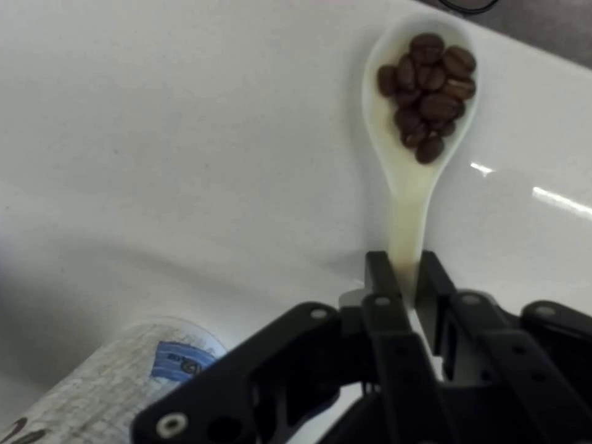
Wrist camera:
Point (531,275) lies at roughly 16.5 cm from the camera.
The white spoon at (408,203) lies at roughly 14.9 cm from the camera.
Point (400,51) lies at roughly 13.8 cm from the camera.
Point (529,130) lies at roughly 14.6 cm from the camera.
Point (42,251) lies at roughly 19.4 cm from the camera.
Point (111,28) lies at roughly 15.5 cm from the camera.
